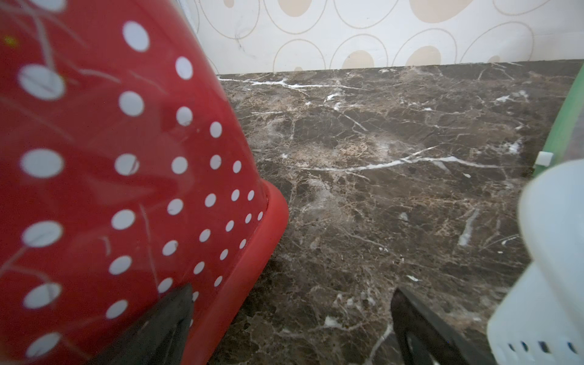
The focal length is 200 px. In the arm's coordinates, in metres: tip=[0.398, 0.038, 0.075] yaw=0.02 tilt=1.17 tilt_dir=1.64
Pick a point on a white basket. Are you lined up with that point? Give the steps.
White basket: at (528, 317)
Spot straight below the gripper: (300, 321)
Error right in the picture ≈ 0.134 m
Error up in the picture ≈ -0.003 m
Picture right, in the arm's axes = (cos(yaw), sin(yaw)) = (cos(0.02), sin(0.02)) = (1.000, 0.020)
Picture up, in the arm's axes = (-sin(yaw), cos(yaw)) = (-0.020, 1.000)
Move = error right * picture right + error up * picture up = 0.134 * (1.000, 0.020) + (-0.003) * (-0.020, 1.000) = (0.134, 0.000) m
Goal = tip + move = (0.398, 0.038) + (0.134, 0.000) = (0.532, 0.038) m
Length of the move = sqrt(0.134^2 + 0.000^2) = 0.134 m
Lined up (within 0.02 m)? 0.134 >= 0.02, so no
